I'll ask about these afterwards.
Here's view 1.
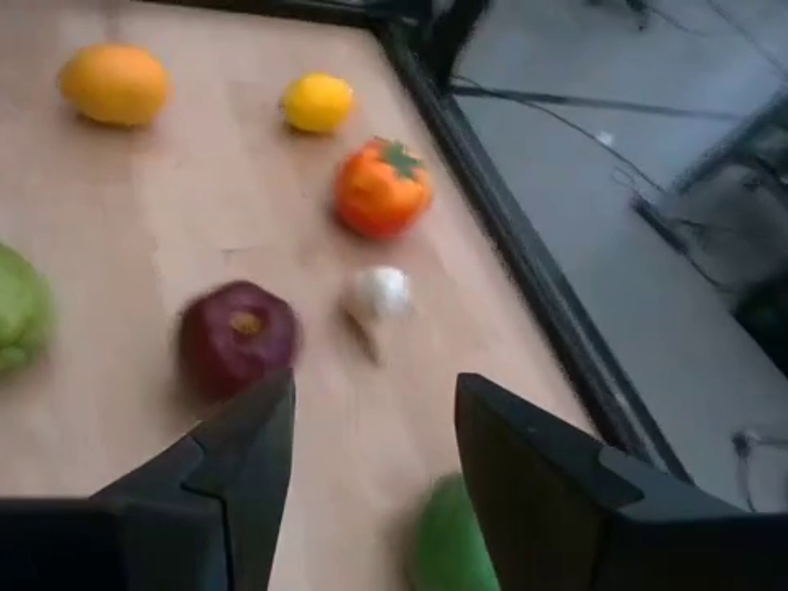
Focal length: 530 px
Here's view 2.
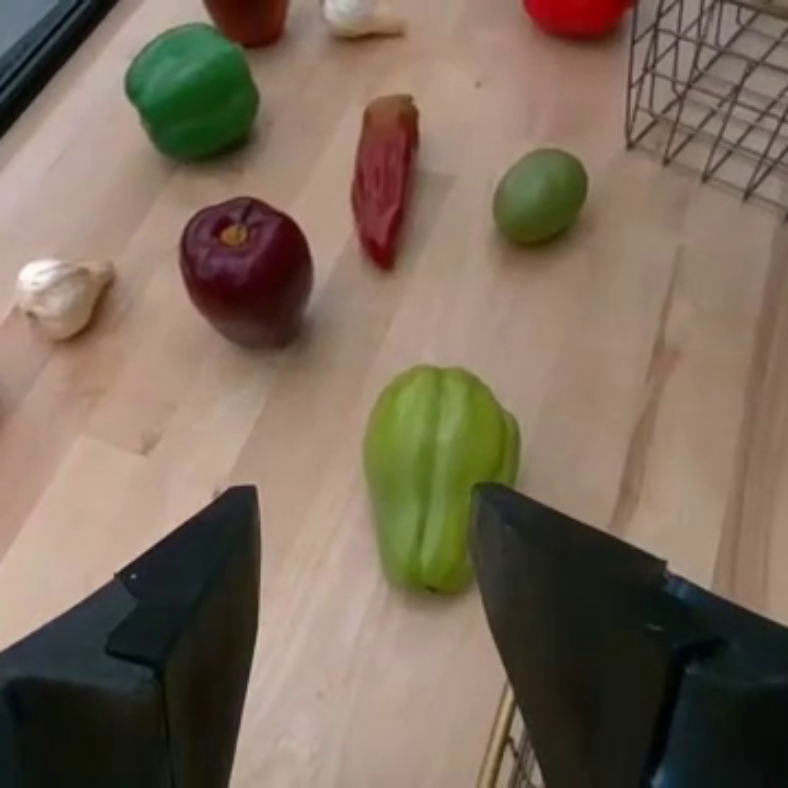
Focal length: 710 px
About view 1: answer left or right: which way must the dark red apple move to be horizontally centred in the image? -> Right
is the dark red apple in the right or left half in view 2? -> Left
